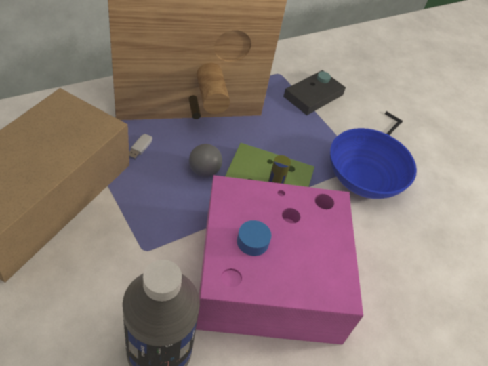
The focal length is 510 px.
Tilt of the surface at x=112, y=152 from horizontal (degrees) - 90°
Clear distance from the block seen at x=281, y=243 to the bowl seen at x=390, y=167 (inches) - 1.7 in
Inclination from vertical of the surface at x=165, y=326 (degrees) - 34°
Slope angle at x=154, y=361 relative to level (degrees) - 90°
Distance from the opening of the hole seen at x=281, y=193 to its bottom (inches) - 0.2 in
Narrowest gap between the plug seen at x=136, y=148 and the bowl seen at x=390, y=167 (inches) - 9.4 in
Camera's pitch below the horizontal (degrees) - 49°
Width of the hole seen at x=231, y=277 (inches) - 0.8 in
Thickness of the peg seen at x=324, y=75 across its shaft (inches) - 0.8 in
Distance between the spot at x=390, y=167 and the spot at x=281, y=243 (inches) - 10.1 in
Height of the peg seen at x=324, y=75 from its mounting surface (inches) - 0.3 in
